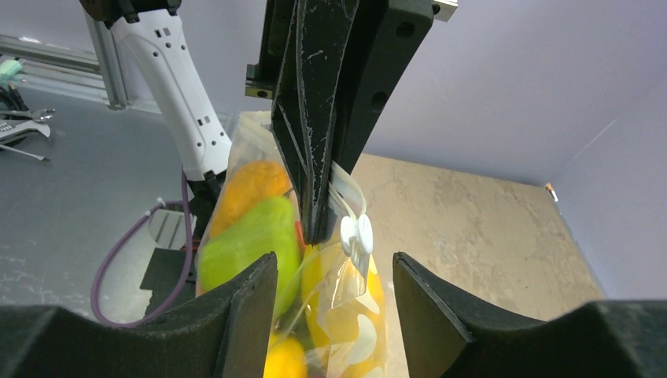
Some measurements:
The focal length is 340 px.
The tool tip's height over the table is three hundred seventy-one millimetres.
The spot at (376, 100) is four hundred eleven millimetres above the table.
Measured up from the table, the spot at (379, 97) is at four hundred thirteen millimetres.
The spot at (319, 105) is four hundred seven millimetres above the table.
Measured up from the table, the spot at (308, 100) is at four hundred nine millimetres.
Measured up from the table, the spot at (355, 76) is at four hundred nineteen millimetres.
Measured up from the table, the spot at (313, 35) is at four hundred thirty-five millimetres.
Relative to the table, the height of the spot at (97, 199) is zero millimetres.
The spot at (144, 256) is zero millimetres above the table.
